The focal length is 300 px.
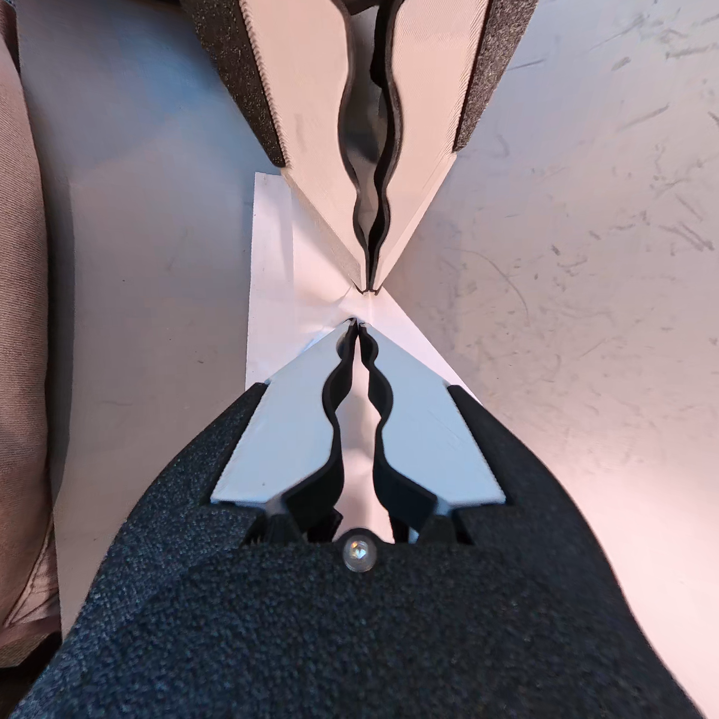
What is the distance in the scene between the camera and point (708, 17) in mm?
152

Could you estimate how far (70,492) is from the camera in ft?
0.506

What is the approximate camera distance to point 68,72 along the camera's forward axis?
14.9 centimetres

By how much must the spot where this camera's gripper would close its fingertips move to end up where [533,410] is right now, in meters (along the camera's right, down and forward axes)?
(0.091, 0.041, 0.004)

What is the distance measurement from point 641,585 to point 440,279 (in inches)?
7.61

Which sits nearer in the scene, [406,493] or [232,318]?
[406,493]

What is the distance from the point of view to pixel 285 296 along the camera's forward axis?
0.154 metres

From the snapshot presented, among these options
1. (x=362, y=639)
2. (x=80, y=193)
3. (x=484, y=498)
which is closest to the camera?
(x=362, y=639)

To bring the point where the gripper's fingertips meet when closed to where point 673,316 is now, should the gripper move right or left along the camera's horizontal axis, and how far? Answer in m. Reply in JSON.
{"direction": "right", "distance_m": 0.163}

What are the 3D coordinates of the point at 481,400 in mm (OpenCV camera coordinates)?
(64, 21, 157)

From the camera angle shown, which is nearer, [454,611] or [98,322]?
[454,611]

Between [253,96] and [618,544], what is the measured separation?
250 mm

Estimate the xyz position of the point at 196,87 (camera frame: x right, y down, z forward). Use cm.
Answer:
(-8.1, -13.6, 15.0)

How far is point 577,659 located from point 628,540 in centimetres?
17.2

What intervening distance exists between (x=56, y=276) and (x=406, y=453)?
193 mm

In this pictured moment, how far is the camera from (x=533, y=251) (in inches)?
6.09

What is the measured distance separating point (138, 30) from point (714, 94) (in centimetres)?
29.0

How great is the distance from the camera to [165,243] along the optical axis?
15.2 centimetres

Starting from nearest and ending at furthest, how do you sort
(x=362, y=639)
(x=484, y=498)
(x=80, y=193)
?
(x=362, y=639)
(x=484, y=498)
(x=80, y=193)

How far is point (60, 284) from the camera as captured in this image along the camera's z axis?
15.2 cm

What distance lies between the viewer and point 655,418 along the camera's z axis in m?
0.157

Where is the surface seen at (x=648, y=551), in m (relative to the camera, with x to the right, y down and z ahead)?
(0.152, 0.101, 0.159)

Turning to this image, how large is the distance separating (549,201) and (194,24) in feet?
0.523

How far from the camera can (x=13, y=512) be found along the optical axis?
0.140 m

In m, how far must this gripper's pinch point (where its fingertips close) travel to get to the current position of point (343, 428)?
0.051

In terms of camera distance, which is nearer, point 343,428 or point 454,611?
point 454,611

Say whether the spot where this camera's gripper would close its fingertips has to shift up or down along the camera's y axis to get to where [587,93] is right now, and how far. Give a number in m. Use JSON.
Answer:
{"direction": "up", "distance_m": 0.120}
